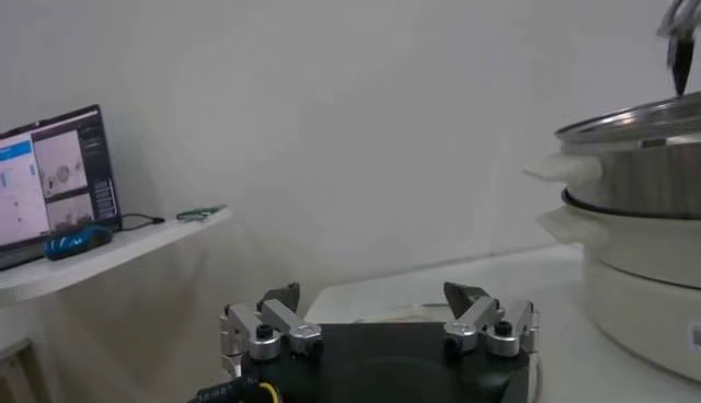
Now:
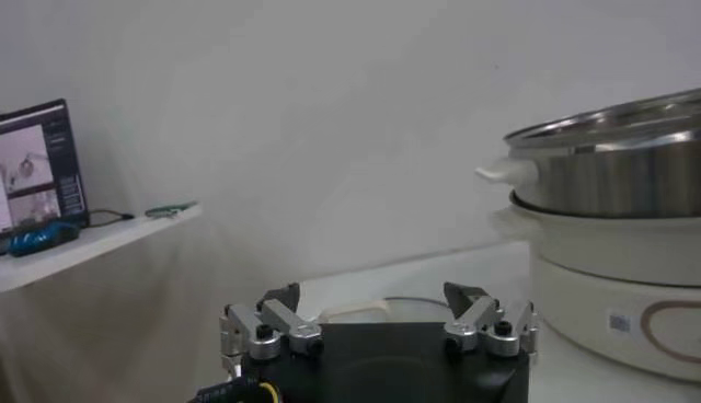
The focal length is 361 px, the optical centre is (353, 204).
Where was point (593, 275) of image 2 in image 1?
[666, 283]
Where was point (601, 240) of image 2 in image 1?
[679, 244]
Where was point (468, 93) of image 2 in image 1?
[505, 89]
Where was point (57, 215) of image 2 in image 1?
[91, 218]
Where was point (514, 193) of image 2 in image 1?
[566, 192]
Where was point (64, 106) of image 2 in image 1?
[97, 112]
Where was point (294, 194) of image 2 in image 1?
[322, 196]
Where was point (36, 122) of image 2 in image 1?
[72, 127]
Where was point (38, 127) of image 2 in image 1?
[74, 133]
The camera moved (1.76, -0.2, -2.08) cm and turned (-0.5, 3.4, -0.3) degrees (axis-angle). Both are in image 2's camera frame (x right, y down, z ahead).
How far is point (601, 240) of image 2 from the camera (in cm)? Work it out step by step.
Match in image 1: (679, 244)
Lens distortion: small
Without the rotation = (679, 244) rotated by (0.5, -3.4, 0.3) degrees = (642, 240)
Shift in x = 642 - 601 = 41 px
Pixels from centre = 642 - 353 = 289 px
Depth = (focal length * move right - pixels from centre * move ahead) / shift = (361 * 1.76 - 289 * (-2.08)) / 41 = (635.36 - (-601.12)) / 41 = 1236.48 / 41 = 30.2 cm
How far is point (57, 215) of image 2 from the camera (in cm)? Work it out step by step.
Match in image 1: (91, 218)
Lens distortion: small
Without the rotation = (91, 218) rotated by (0.5, -3.4, 0.3) degrees = (57, 214)
Shift in y = 214 - 215 = -1 px, too small to triangulate
Depth by eye ≈ 69.5 cm
